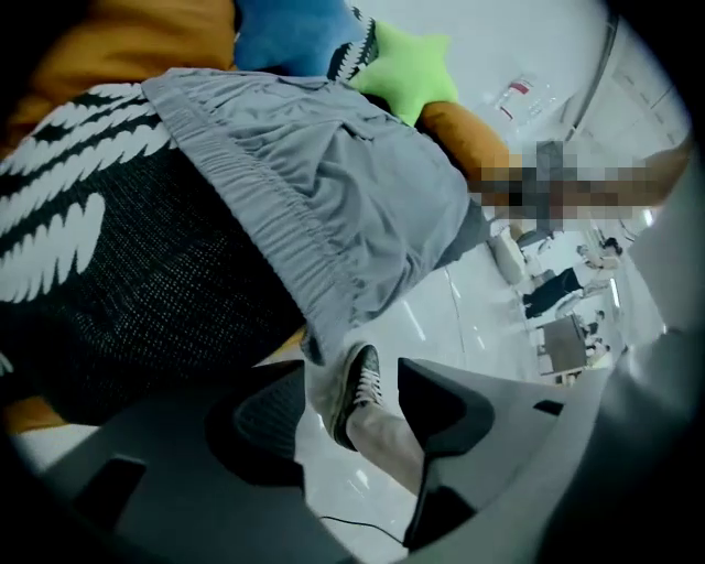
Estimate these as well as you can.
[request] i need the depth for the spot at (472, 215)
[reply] 31.4 centimeters
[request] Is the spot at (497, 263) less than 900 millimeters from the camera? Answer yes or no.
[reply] no
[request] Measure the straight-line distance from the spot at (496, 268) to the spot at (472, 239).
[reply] 198.0 centimeters
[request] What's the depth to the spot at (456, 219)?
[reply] 25.1 centimeters
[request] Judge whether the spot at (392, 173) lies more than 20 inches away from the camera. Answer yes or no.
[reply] no
